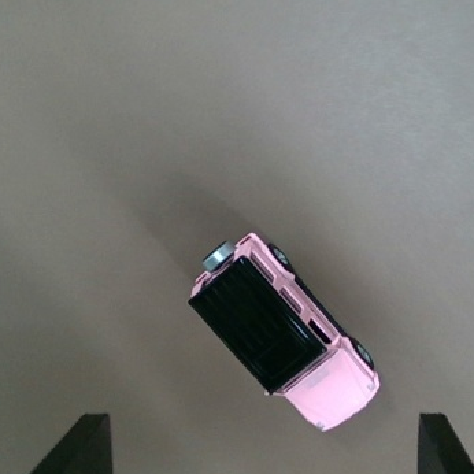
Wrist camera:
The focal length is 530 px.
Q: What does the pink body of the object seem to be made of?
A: Painted metal or hard plastic
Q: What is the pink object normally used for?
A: Playing with, or display
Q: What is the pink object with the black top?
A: A toy jeep
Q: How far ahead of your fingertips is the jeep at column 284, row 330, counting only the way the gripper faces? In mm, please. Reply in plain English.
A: 122 millimeters along the approach axis.
